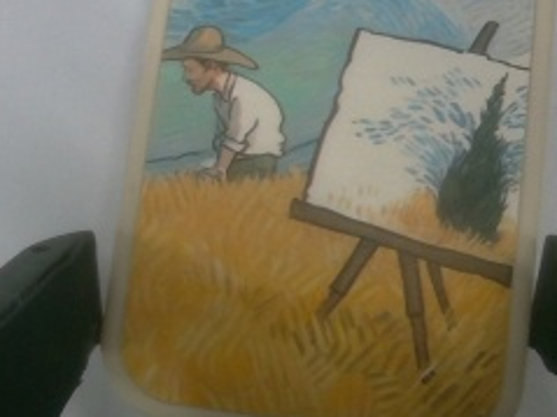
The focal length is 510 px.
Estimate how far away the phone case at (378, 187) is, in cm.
9.0
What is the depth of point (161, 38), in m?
0.09
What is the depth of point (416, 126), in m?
0.09
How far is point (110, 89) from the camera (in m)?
0.11
